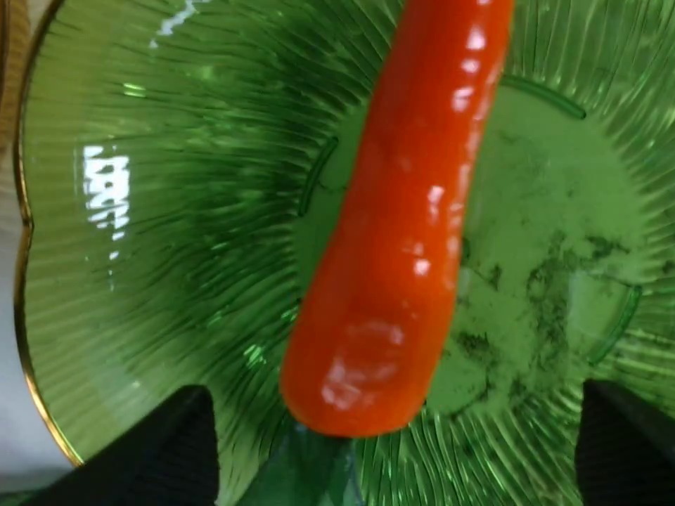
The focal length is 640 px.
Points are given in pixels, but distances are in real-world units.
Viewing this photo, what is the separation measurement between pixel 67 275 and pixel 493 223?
0.437 feet

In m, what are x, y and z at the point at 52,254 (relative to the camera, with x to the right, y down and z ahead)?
(-0.086, 0.000, 0.198)

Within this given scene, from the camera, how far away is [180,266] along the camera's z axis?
0.21 m

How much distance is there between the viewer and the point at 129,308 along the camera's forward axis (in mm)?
208

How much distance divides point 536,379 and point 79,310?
146 mm

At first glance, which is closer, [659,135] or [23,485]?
[659,135]

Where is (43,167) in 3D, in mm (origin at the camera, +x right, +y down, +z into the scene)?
(-86, -25, 194)

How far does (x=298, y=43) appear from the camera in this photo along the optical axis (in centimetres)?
20.0

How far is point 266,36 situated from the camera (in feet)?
0.65

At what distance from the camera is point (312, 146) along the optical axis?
0.21 m

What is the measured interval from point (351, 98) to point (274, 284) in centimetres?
6.7

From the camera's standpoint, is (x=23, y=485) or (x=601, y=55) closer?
(x=601, y=55)

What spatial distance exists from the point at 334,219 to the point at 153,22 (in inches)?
3.13

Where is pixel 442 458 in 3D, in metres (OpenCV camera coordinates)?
(0.035, 0.068, 0.209)

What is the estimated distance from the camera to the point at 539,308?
8.00 inches

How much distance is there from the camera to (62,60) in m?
0.19

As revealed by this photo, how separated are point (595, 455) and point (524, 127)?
0.12 meters

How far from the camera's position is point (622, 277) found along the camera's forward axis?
0.638 feet

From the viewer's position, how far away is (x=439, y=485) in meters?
0.21

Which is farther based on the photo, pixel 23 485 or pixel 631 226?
pixel 23 485

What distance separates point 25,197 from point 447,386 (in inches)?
5.62
